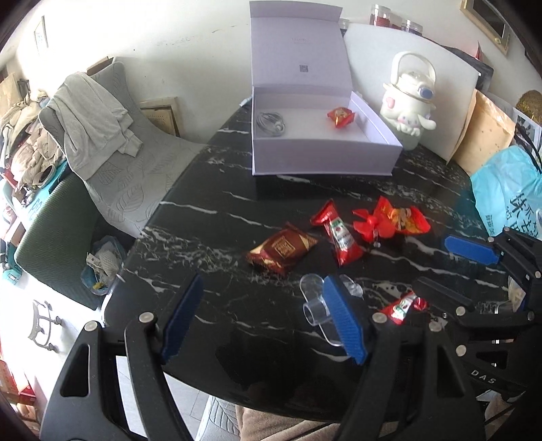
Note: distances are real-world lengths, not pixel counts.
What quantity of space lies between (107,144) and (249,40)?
64.3 cm

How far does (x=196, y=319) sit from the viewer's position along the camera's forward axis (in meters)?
0.179

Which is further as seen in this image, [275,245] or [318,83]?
[318,83]

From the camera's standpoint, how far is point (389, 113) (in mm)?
276

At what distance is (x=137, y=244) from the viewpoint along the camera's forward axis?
0.751ft

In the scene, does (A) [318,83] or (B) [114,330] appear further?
(A) [318,83]

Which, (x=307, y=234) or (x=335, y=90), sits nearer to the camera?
(x=307, y=234)

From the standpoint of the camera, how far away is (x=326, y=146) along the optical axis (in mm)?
253

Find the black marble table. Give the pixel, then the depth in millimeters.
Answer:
(210, 216), 252 millimeters

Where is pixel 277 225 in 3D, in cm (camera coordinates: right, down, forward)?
(1.6, 0.9, 24.1)

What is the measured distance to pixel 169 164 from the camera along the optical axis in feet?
2.483

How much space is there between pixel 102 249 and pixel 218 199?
0.815m

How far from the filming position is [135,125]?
71.4cm

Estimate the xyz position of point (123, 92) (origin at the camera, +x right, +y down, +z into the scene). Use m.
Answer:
(-0.608, -0.543, 0.628)

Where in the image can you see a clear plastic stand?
[314,302]

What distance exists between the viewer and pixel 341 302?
0.086 m

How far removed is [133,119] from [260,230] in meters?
0.849

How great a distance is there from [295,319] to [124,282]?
199 millimetres

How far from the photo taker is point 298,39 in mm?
346
